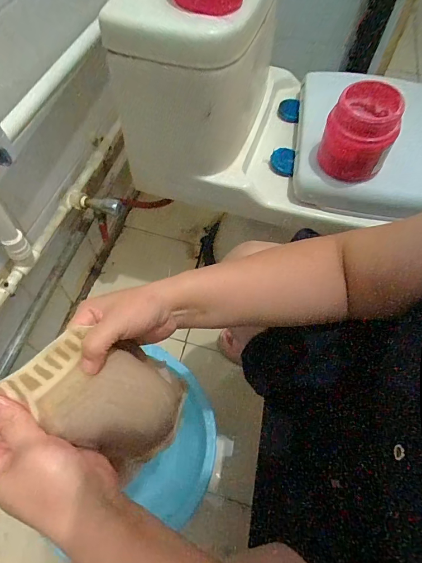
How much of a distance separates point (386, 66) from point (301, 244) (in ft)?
3.383

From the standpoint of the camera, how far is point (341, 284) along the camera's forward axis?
364mm

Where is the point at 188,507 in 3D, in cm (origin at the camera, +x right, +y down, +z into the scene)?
(-3.7, 38.5, 58.8)

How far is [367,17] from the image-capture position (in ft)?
2.688

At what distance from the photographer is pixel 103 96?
0.534 metres

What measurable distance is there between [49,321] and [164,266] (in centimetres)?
34.9

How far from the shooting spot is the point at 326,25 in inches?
28.03

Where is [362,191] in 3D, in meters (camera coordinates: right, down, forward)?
(0.243, -0.144, 0.555)

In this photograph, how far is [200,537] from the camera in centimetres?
67.7

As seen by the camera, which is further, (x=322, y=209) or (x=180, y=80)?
(x=322, y=209)

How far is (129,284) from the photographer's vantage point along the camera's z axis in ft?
3.224

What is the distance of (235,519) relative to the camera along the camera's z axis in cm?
70.4

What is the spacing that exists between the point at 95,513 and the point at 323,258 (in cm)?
29.3

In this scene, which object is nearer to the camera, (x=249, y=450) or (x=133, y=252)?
(x=249, y=450)

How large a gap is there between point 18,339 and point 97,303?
17.28 inches

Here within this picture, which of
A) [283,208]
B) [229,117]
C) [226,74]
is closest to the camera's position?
[226,74]

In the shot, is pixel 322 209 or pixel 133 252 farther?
pixel 133 252

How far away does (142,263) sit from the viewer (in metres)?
1.009

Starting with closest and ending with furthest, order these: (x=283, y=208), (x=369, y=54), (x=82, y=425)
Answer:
(x=82, y=425), (x=283, y=208), (x=369, y=54)

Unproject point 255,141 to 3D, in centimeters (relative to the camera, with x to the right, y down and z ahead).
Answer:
(8.3, -25.7, 63.7)

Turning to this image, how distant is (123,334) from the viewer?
288mm

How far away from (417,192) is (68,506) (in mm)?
591

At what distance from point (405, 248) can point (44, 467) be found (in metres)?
0.363
